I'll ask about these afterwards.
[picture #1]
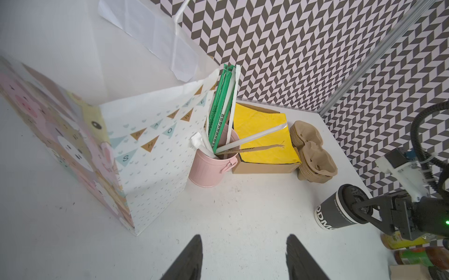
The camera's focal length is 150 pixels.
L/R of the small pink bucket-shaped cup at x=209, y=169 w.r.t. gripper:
Left.
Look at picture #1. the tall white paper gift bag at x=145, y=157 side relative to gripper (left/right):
Left.
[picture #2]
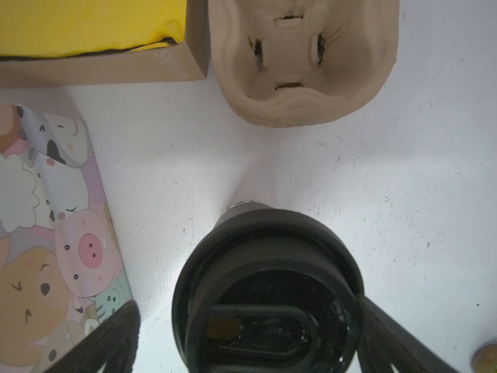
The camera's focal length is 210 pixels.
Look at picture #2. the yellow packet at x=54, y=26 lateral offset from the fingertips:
Left: 5.0 in.
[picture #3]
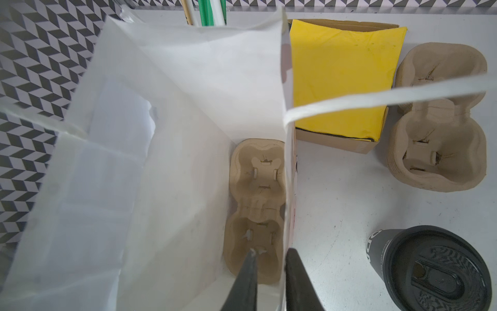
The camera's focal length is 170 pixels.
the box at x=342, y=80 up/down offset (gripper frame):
Up: 2.8 in.
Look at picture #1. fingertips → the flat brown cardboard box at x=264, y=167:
14.0 in.
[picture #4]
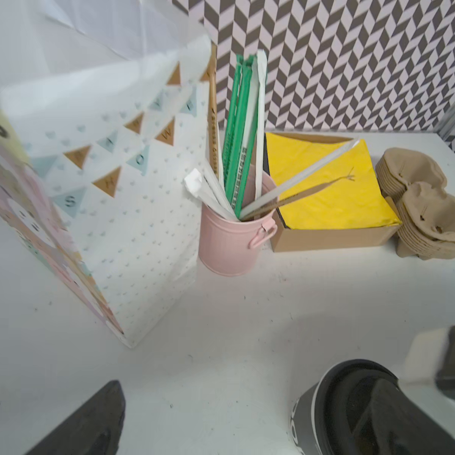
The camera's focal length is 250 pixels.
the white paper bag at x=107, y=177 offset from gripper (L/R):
Left: 2.7 in.
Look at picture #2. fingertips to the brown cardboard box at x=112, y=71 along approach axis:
5.2 in.
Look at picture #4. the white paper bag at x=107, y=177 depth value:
5.2 in.
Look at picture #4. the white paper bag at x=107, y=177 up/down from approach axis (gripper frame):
Up: 2.3 in.
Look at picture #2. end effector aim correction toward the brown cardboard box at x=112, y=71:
Left: 3.8 in / up: 3.8 in.
